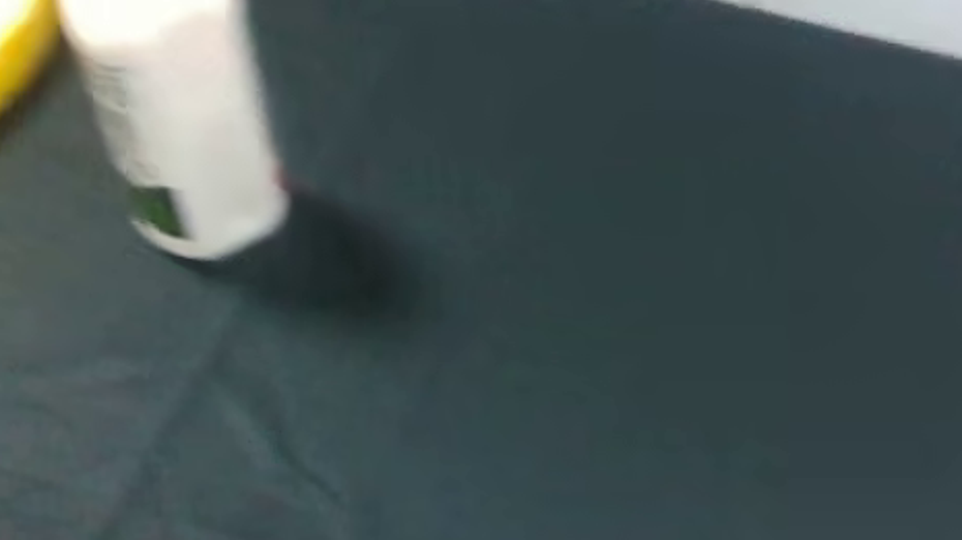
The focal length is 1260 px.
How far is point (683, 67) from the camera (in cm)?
58.9
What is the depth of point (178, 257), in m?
0.493
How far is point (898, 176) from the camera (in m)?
0.556
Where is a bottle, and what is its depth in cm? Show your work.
Pixel: (154, 11)
Edges: (87, 85), (251, 50)
Size in pixels = √((251 − 87)² + (85 − 50)²) = 168 px
Actual size ≈ 5.6 cm
Depth = focal length × actual size ÷ size in pixels = 1260 × 5.6 ÷ 168 = 42.0 cm
